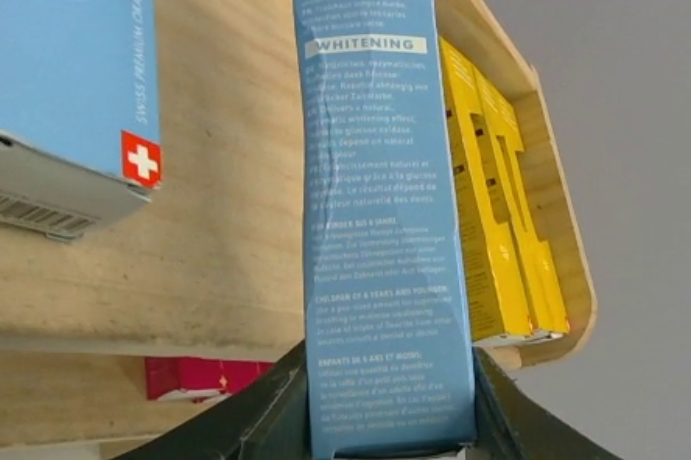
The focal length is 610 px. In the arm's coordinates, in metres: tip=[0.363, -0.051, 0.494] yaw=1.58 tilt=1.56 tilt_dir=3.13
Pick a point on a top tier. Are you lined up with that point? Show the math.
Top tier: at (195, 277)
Spot straight below the gripper: (337, 372)
Offset right in the picture ≈ -0.026 m
Offset up in the picture ≈ 0.025 m
Picture right, in the arm's axes = (cos(yaw), sin(yaw)) = (cos(1.58), sin(1.58)) = (-0.009, 1.000)
Picture up, in the arm's axes = (-sin(yaw), cos(yaw)) = (-1.000, -0.009)
Move = offset right × picture right + offset up × picture up = -0.026 × (-0.009, 1.000) + 0.025 × (-1.000, -0.009) = (-0.025, -0.026) m
Target = tip + move = (0.363, -0.051) + (-0.025, -0.026) = (0.338, -0.077) m
Distance to move = √((-0.025)² + (-0.026)²) = 0.036 m
Lined up (within 0.02 m)? 0.036 ≥ 0.02, so no
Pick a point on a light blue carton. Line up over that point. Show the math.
Light blue carton: at (385, 297)
Spot straight below the gripper: (337, 372)
Offset right in the picture ≈ -0.027 m (as if seen from straight overhead; perspective puts the point's pixel right of the landing spot)
Offset up in the picture ≈ -0.006 m (as if seen from straight overhead; perspective puts the point's pixel above the landing spot)
Picture right, in the arm's axes = (cos(yaw), sin(yaw)) = (cos(1.58), sin(1.58)) = (-0.009, 1.000)
Picture up, in the arm's axes = (-sin(yaw), cos(yaw)) = (-1.000, -0.009)
Move = offset right × picture right + offset up × picture up = -0.027 × (-0.009, 1.000) + (-0.006) × (-1.000, -0.009) = (0.006, -0.027) m
Target = tip + move = (0.363, -0.051) + (0.006, -0.027) = (0.369, -0.078) m
Distance to move = √(0.006² + (-0.027)²) = 0.028 m
Already lined up (within 0.02 m)? 0.028 ≥ 0.02, so no
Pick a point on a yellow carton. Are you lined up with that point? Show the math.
Yellow carton: at (497, 294)
Spot straight below the gripper: (337, 372)
Offset right in the picture ≈ 0.105 m
Offset up in the picture ≈ 0.092 m
Picture right, in the arm's axes = (cos(yaw), sin(yaw)) = (cos(1.58), sin(1.58)) = (-0.009, 1.000)
Picture up, in the arm's axes = (-sin(yaw), cos(yaw)) = (-1.000, -0.009)
Move = offset right × picture right + offset up × picture up = 0.105 × (-0.009, 1.000) + 0.092 × (-1.000, -0.009) = (-0.093, 0.104) m
Target = tip + move = (0.363, -0.051) + (-0.093, 0.104) = (0.270, 0.053) m
Distance to move = √((-0.093)² + 0.104²) = 0.140 m
Lined up (within 0.02 m)? 0.140 ≥ 0.02, so no
